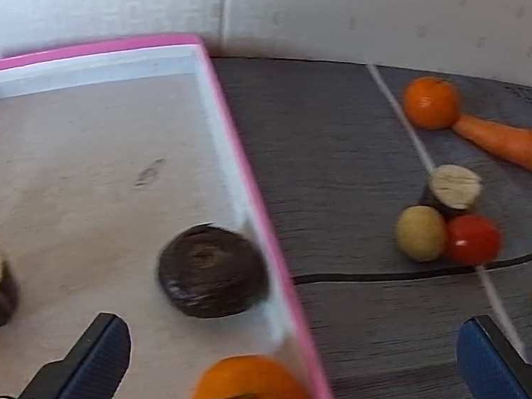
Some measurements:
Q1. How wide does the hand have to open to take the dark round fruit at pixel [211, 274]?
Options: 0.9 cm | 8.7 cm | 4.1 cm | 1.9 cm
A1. 4.1 cm

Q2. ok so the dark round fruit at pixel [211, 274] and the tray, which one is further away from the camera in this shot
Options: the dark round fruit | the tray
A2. the tray

